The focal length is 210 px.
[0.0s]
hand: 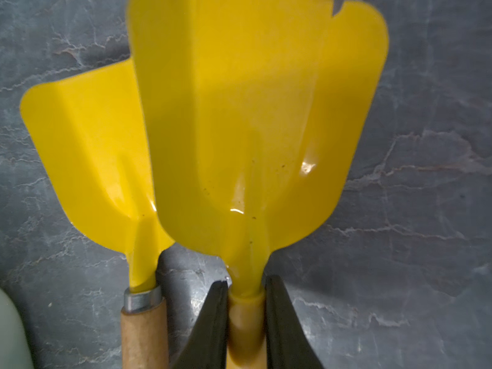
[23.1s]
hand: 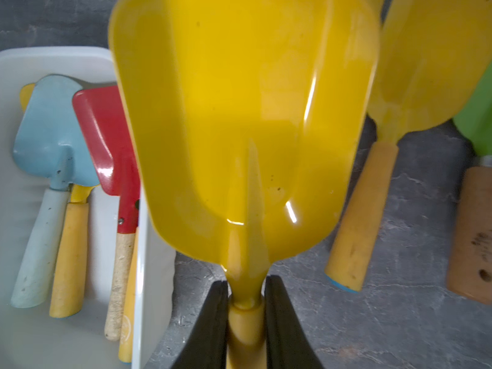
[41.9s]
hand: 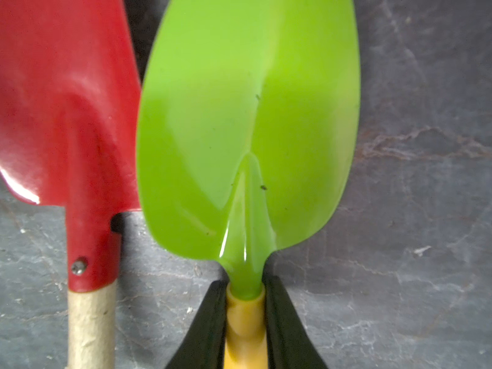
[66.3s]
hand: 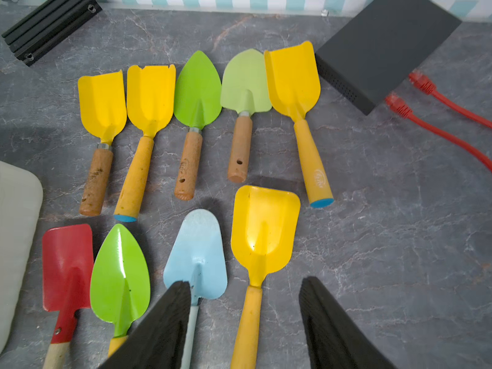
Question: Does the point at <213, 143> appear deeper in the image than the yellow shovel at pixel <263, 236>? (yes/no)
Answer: Yes.

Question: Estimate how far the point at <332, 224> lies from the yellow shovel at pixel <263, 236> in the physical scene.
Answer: Approximately 81 millimetres.

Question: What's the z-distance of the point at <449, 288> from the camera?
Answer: Around 218 millimetres.

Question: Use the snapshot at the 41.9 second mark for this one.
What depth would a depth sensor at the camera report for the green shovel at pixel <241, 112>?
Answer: That's 67 millimetres.

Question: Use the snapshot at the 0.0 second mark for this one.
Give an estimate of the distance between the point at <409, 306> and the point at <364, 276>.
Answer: 22 millimetres

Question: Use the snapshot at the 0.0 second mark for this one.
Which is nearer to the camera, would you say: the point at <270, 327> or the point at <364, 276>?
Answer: The point at <270, 327> is in front.

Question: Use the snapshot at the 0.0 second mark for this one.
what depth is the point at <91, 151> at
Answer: Close to 108 millimetres.

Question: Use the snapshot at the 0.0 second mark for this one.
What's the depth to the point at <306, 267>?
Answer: Around 103 millimetres.

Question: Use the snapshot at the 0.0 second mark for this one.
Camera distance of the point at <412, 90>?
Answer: About 86 millimetres.

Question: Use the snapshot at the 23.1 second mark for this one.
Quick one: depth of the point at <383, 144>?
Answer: I'd say 153 millimetres.

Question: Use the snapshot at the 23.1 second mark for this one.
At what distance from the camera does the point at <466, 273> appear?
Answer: About 130 millimetres.

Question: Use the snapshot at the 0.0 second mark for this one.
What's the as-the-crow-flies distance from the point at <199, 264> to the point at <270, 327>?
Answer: ~54 millimetres

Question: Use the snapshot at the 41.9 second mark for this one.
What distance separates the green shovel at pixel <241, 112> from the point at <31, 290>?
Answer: It comes to 144 millimetres.

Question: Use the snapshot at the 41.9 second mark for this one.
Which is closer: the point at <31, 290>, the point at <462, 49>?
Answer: The point at <462, 49> is closer to the camera.

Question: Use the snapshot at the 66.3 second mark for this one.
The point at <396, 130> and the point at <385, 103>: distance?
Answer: 37 millimetres

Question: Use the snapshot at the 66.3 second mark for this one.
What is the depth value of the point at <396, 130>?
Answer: About 259 millimetres from the camera.

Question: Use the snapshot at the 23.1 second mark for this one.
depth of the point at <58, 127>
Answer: About 184 millimetres.

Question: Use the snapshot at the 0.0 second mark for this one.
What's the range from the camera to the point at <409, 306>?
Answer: Around 95 millimetres.

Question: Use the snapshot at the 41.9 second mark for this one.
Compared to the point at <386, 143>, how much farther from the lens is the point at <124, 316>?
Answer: 37 millimetres farther.

